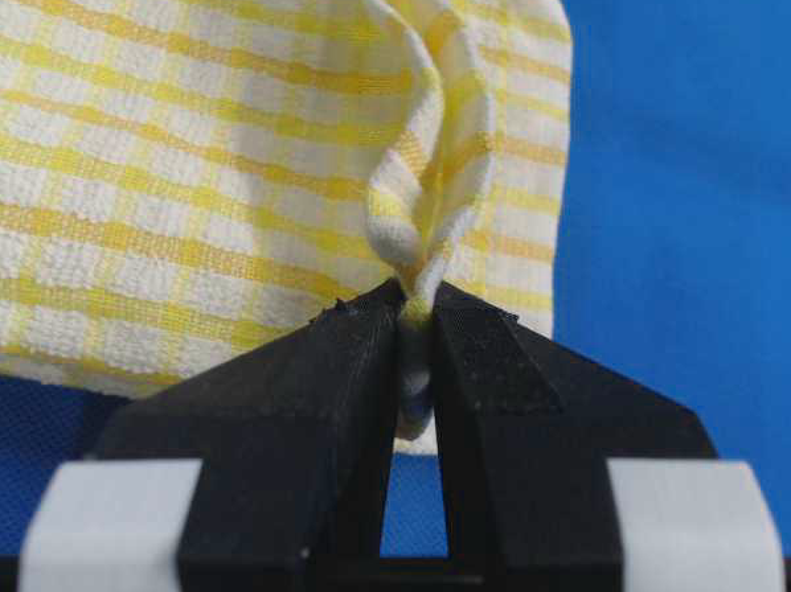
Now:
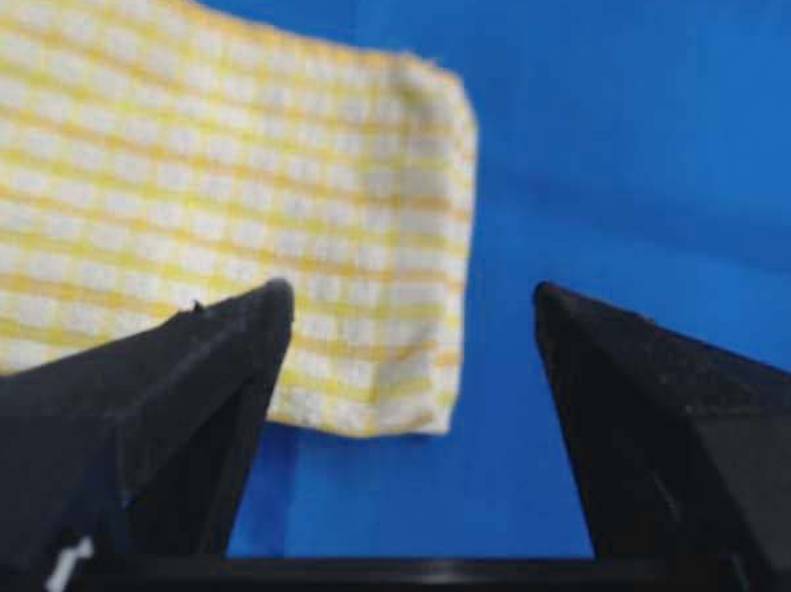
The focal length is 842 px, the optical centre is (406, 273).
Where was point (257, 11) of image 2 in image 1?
out of view
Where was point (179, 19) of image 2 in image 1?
out of view
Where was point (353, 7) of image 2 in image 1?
out of view
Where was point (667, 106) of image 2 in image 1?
out of view
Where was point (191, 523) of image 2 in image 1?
on the gripper
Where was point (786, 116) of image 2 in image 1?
out of view
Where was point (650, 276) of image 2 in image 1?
[787, 263]
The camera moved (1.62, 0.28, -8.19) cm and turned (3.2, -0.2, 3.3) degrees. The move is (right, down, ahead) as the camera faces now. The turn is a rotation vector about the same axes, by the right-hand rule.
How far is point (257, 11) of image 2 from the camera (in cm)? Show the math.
Same point in image 1: out of view, so can't triangulate
Estimated depth: about 30.7 cm
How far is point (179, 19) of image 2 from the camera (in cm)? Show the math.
Same point in image 1: out of view, so can't triangulate
Estimated depth: about 27.9 cm
